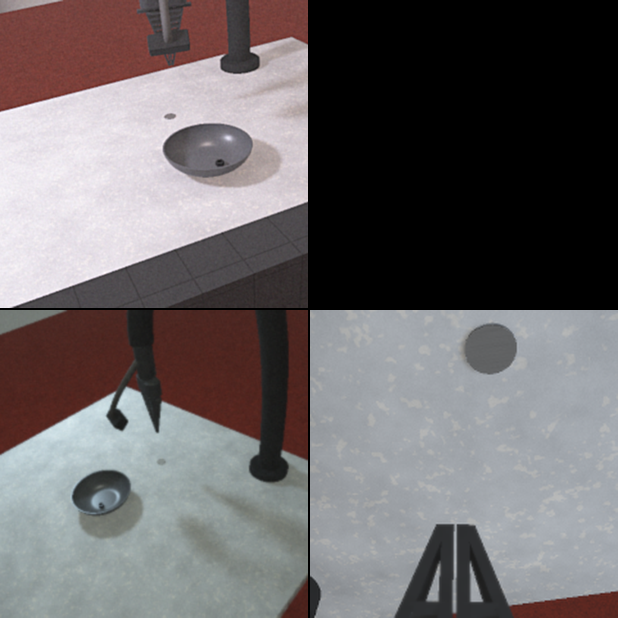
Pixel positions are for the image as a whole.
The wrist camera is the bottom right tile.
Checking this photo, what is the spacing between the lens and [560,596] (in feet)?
1.058

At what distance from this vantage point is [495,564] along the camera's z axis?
293mm

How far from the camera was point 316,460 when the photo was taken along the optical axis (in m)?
0.227

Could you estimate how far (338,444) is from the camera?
0.219m

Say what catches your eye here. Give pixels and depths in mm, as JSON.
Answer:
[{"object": "coin", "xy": [490, 349], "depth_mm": 180}]

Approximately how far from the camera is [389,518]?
261 mm

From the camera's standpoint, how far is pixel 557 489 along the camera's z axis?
0.789 feet

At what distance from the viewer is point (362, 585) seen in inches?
12.46

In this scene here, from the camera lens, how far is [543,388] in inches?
7.69
